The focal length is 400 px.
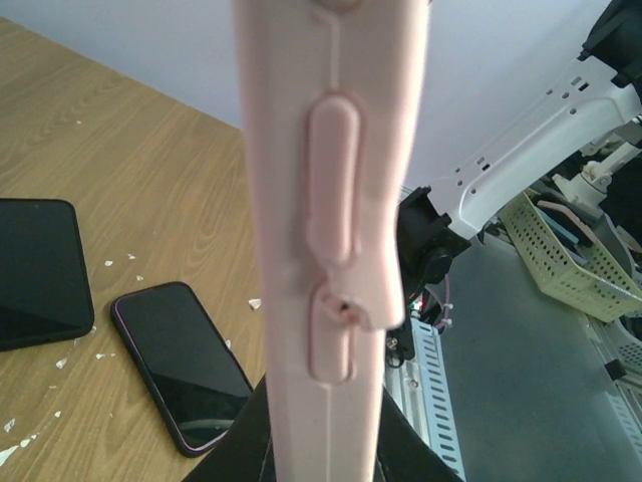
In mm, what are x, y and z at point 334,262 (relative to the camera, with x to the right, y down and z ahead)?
(2, 2, 48)

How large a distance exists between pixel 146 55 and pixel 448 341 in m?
0.642

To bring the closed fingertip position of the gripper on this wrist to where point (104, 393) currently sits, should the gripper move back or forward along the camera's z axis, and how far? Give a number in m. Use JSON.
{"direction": "forward", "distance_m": 0.203}

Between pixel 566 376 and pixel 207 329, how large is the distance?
56.4 centimetres

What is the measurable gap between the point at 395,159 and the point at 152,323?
1.130 ft

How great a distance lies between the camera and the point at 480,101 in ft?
2.190

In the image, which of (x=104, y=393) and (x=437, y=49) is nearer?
(x=104, y=393)

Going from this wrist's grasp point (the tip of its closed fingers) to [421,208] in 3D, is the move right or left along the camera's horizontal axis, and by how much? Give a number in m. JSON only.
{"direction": "right", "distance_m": 0.115}

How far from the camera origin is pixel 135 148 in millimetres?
500

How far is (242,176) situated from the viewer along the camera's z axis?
1.861 feet

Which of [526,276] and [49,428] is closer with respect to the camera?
[49,428]

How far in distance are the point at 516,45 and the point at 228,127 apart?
47.0 cm

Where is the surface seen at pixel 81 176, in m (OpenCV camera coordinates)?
(-0.261, -0.076, 0.428)

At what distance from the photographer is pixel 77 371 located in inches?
11.80

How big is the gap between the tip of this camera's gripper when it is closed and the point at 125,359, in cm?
28.4

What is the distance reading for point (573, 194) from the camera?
1240mm

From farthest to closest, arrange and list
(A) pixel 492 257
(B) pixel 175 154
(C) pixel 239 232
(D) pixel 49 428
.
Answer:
(A) pixel 492 257, (B) pixel 175 154, (C) pixel 239 232, (D) pixel 49 428

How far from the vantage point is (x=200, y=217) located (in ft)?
1.546

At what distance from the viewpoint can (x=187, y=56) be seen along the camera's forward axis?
636 millimetres

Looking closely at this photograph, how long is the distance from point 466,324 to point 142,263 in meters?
0.446

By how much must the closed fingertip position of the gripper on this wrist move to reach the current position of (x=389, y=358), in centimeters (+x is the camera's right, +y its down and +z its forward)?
(8.1, 9.8, 36.2)

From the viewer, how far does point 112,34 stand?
0.618m

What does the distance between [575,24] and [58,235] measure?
737mm

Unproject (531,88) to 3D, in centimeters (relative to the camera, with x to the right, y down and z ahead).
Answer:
(35.2, -26.0, 64.9)

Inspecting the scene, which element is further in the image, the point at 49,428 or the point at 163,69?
the point at 163,69

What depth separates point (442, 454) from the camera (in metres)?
0.404

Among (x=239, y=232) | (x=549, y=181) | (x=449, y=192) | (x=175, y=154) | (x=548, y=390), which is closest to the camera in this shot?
(x=449, y=192)
